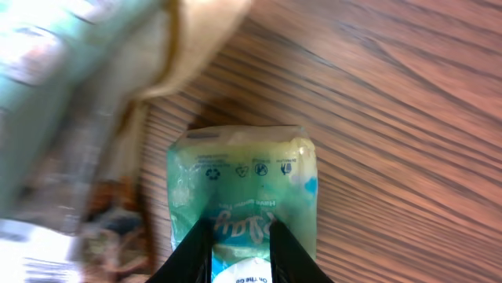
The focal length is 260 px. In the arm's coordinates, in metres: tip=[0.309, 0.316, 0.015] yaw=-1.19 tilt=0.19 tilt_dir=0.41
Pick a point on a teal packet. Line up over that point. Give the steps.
Teal packet: at (243, 168)
Spot straight below the gripper: (248, 233)
Error right in the picture: about -0.002 m
Error up in the picture: about 0.025 m
Picture right, in the arm's axes = (cos(yaw), sin(yaw)) = (cos(-1.19), sin(-1.19)) = (0.372, -0.928)
Picture up, in the arm's axes = (-sin(yaw), cos(yaw)) = (0.928, 0.372)
Move = error right * picture right + error up * picture up = -0.002 * (0.372, -0.928) + 0.025 * (0.928, 0.372) = (0.022, 0.011) m
Target = tip + move = (0.309, 0.316) + (0.022, 0.011) = (0.331, 0.327) m
Length of the move = sqrt(0.022^2 + 0.011^2) = 0.025 m
Lined up already (within 0.02 m)? 0.025 >= 0.02, so no
